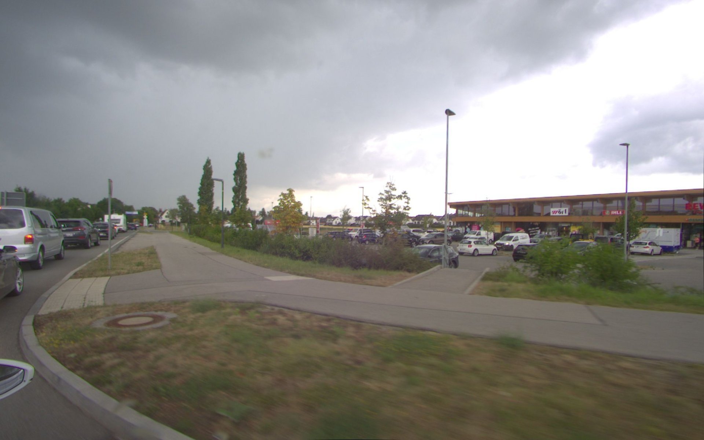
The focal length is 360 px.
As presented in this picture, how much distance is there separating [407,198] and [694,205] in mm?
51566

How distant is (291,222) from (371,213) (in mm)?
12380

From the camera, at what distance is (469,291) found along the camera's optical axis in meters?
8.29

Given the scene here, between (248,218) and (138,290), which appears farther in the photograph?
(248,218)

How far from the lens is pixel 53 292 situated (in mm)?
7474

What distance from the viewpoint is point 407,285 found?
360 inches

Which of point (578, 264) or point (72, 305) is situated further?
point (578, 264)

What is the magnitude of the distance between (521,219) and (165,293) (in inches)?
2790

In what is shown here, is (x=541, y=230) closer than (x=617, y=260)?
No

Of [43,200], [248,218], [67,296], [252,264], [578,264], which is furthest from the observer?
[43,200]

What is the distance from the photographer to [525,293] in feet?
26.0

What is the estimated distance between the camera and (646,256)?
1374 inches

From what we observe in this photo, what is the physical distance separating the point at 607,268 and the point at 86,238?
77.2 feet

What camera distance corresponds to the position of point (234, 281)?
9.04 meters

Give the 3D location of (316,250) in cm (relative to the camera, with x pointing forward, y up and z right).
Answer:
(2061, -134, -202)

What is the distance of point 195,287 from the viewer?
26.3ft

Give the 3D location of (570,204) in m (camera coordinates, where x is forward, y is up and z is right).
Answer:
(68.51, 4.16, 41.53)

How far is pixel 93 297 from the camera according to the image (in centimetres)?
707

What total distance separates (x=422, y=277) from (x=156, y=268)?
831cm

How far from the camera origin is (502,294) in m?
7.87

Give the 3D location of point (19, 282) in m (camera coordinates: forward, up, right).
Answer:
(7.46, -1.11, -6.91)

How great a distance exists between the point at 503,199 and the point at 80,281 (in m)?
80.7

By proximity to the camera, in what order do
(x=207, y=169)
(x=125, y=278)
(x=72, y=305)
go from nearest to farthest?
(x=72, y=305) < (x=125, y=278) < (x=207, y=169)
